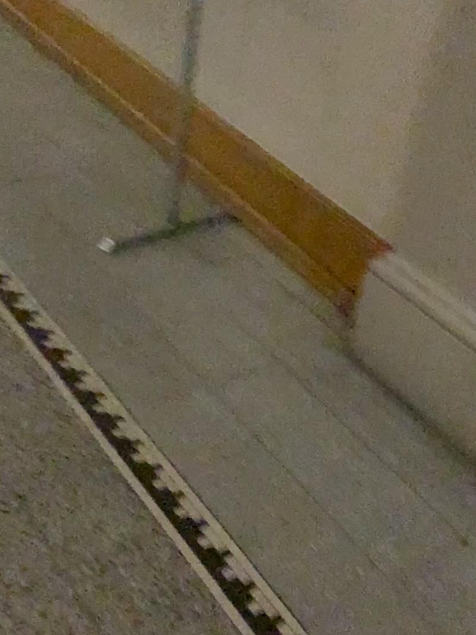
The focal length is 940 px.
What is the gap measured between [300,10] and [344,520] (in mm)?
1242

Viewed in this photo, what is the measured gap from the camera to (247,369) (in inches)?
84.1

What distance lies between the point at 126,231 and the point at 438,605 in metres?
1.30

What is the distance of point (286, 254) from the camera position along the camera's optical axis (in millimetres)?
2517

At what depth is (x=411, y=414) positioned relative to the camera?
2.09 m

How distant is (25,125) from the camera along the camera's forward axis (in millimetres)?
2943

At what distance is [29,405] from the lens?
194cm

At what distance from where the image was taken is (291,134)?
2437mm

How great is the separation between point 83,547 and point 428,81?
113 cm

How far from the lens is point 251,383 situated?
2.10 m

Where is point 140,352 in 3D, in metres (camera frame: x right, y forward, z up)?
(-0.22, 2.13, -0.08)

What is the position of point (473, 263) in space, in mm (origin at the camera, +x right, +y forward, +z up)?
(474, 1889, 109)

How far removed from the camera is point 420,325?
6.59 ft

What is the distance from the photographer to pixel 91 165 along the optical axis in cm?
279

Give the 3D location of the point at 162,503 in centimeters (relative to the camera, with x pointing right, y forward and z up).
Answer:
(-14, 178, -35)

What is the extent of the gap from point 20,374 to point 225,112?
3.40 feet
